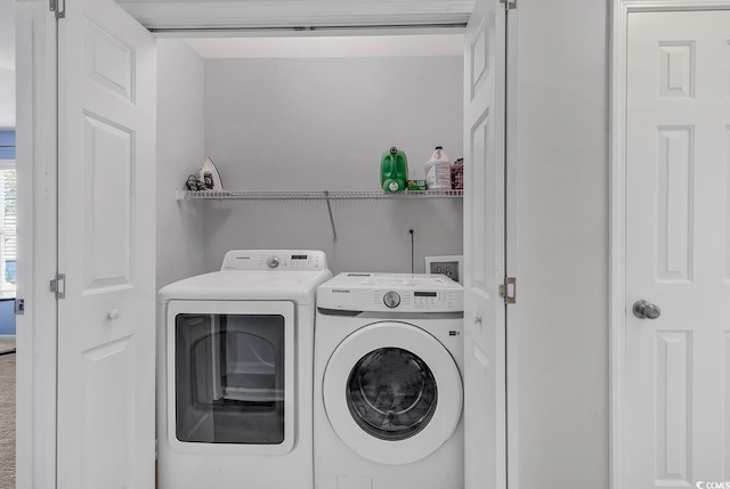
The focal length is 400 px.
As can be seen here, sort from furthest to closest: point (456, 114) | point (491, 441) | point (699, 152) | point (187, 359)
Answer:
1. point (456, 114)
2. point (187, 359)
3. point (699, 152)
4. point (491, 441)

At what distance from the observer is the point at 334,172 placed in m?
2.63

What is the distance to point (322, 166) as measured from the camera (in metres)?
2.63

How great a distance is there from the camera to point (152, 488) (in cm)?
162

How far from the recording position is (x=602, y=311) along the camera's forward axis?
1459 mm

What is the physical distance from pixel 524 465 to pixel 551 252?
2.61 ft

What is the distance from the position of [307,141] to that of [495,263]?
183 centimetres

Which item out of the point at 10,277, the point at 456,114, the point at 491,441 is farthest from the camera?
the point at 10,277

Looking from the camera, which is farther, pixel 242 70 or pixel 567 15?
pixel 242 70

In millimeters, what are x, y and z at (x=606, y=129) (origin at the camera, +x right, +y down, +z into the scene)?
(881, -421, 1454)

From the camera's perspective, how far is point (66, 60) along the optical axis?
117cm

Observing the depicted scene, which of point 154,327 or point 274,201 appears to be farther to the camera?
point 274,201

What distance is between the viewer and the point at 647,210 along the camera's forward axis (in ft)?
4.75

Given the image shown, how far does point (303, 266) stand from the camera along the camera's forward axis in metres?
2.30

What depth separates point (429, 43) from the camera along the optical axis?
8.25 ft

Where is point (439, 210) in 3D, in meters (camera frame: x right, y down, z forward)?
(0.48, -0.22, 2.58)

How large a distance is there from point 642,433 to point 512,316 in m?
0.85

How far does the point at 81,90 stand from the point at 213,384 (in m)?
1.22

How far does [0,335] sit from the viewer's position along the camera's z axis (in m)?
4.39

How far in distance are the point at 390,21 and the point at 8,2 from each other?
2325 mm

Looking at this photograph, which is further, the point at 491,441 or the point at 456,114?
the point at 456,114

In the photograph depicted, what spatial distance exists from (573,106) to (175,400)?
198 cm

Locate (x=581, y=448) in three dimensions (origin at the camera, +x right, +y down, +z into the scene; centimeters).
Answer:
(80, 75, 147)
